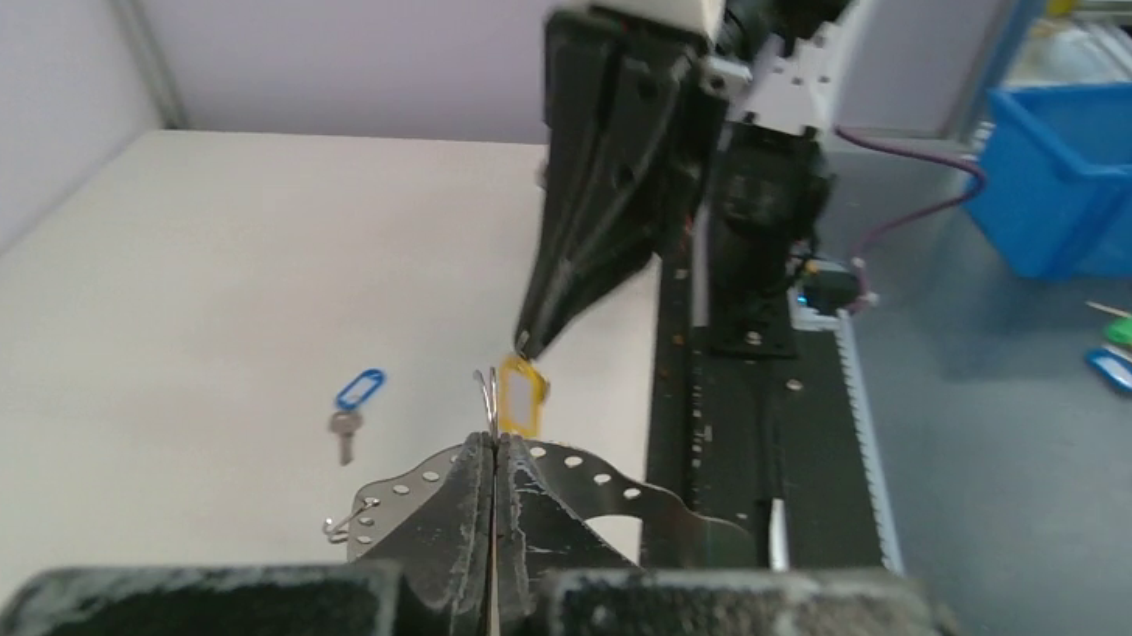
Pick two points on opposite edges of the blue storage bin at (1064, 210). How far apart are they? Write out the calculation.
True size ≈ 17.7 cm
Opposite edges: (1062, 87), (1062, 277)
Size in pixels = 277 − 87 = 190 px
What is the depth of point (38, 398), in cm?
57.4
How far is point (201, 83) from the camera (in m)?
0.92
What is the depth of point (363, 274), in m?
0.67
